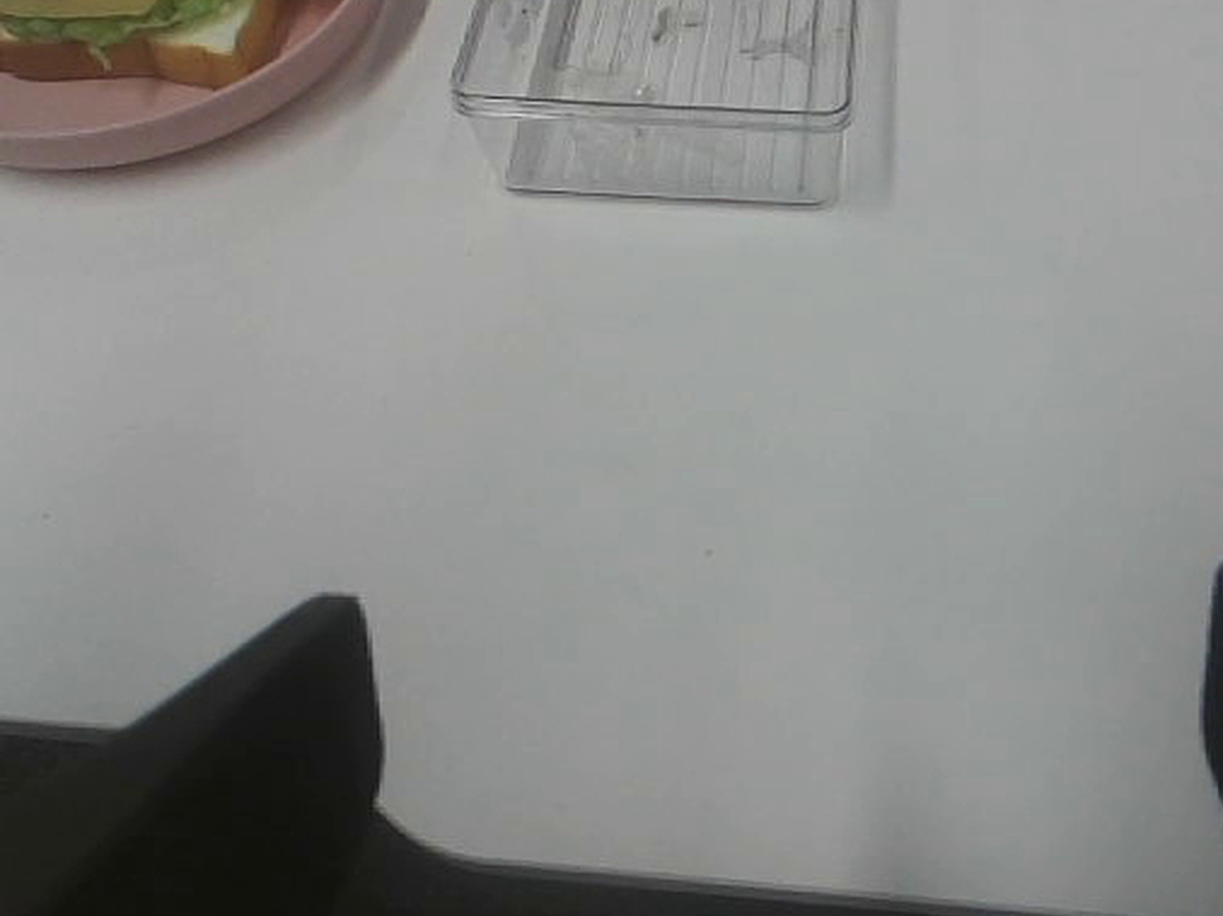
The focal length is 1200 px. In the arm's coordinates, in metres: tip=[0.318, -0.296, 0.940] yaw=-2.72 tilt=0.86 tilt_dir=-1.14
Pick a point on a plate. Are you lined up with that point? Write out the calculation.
Plate: pixel (131, 119)
Where the gripper would land if lowered straight down: (765, 863)
Error right in the image ≈ -0.229 m
Error up in the image ≈ 0.254 m
Image right, in the arm's axes = (cos(yaw), sin(yaw)) = (cos(-2.72), sin(-2.72)) = (-0.912, -0.409)
Image up, in the arm's axes = (-sin(yaw), cos(yaw)) = (0.409, -0.912)
Move = error right × image right + error up × image up = -0.229 × (-0.912, -0.409) + 0.254 × (0.409, -0.912) = (0.313, -0.138) m
Target = tip + move = (0.318, -0.296) + (0.313, -0.138) = (0.631, -0.434) m
Distance to move = √(0.313² + (-0.138)²) = 0.342 m
Lined up (within 0.02 m)? 0.342 ≥ 0.02, so no
